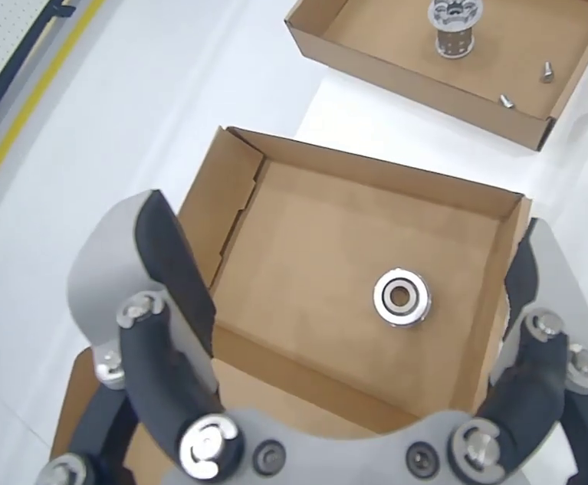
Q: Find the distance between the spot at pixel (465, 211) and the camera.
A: approximately 35.5cm
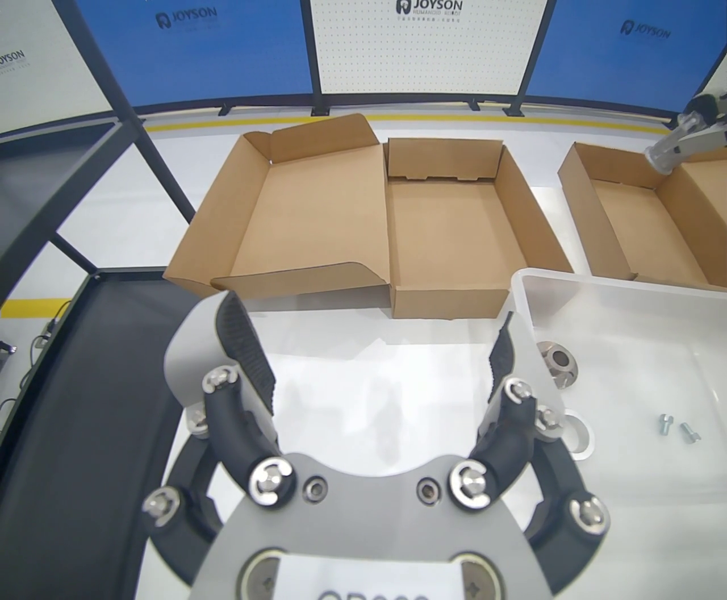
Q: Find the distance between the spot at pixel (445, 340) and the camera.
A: approximately 33.6cm
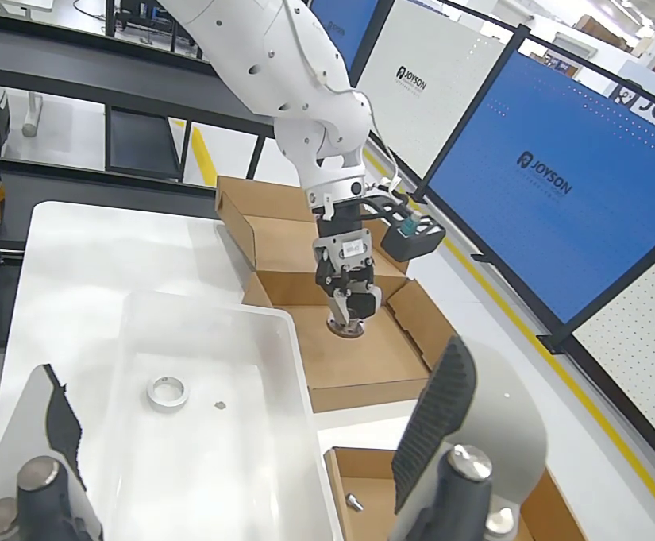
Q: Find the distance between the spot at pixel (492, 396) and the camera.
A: approximately 8.5cm
